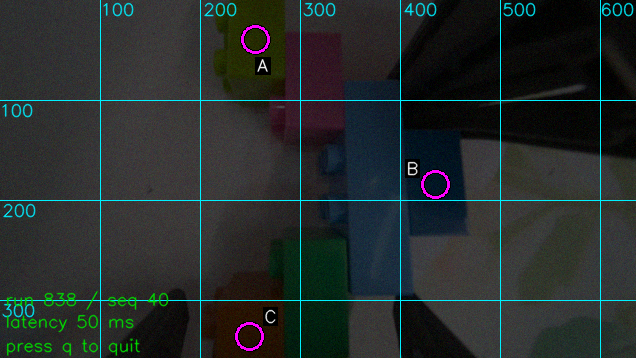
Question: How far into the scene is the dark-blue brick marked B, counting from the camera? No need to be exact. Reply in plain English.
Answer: Seen from the camera, the dark-blue brick marked B lies at a depth of 93 mm.

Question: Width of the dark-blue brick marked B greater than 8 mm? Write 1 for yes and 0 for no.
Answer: 1

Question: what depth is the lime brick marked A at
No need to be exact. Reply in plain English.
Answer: Along the camera's viewing axis, the lime brick marked A is 101 mm out.

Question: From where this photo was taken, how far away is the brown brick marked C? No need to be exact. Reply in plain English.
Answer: The brown brick marked C has a depth from the camera of 83 mm.

